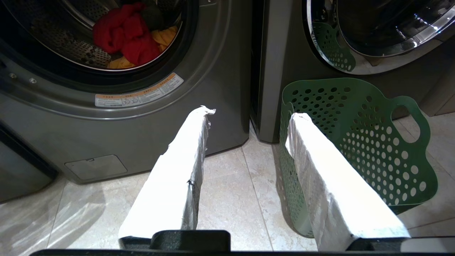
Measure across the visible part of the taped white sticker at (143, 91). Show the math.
Real size ≈ 23.5 cm
Opposite edges: (95, 105), (183, 81)
Size in the image = √((183 - 95)² + (105 - 81)²) = 91 px
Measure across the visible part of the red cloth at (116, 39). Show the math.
Real size ≈ 15.2 cm
Opposite edges: (97, 46), (148, 29)
Size in the image = √((148 - 97)² + (46 - 29)²) = 54 px
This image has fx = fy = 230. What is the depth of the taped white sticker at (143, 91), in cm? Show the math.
Distance = focal length × real size / size in the image = 230 × 23.5 / 91 = 59.4 cm
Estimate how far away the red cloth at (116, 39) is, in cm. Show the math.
Distance = focal length × real size / size in the image = 230 × 15.2 / 54 = 64.7 cm
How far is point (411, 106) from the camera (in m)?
0.51
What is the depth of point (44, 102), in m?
0.55
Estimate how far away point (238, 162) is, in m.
0.86
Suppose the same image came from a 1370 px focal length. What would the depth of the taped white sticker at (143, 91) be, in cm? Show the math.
Distance = focal length × real size / size in the image = 1370 × 23.5 / 91 = 353.8 cm
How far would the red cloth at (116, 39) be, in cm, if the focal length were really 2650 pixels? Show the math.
Distance = focal length × real size / size in the image = 2650 × 15.2 / 54 = 745.9 cm
